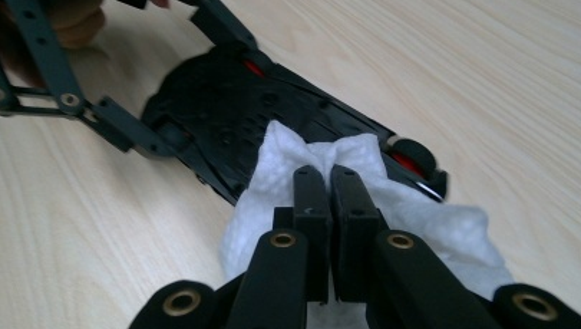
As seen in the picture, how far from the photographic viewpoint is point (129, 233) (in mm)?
150

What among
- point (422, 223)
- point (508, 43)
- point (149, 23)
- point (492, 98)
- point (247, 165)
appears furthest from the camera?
point (149, 23)

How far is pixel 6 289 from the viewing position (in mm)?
138

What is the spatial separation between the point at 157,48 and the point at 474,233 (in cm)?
21.8

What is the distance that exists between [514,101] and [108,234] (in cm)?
23.4

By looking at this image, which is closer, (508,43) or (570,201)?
(570,201)

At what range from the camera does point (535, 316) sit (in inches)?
1.97

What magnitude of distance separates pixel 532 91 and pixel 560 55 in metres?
0.042

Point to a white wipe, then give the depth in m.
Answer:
(416, 216), 0.084 m

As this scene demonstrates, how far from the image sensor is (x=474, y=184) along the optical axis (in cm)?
15.7

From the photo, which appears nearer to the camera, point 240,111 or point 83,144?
point 240,111

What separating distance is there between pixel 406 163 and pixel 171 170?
11.8 cm

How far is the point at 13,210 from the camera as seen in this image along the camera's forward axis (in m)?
0.157

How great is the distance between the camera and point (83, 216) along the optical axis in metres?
0.155

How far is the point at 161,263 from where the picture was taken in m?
0.142

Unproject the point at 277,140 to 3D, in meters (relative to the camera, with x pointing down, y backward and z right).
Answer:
(-0.007, -0.092, -0.004)

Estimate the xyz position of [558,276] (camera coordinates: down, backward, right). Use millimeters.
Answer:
(49, -134, 117)

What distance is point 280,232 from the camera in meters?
0.069
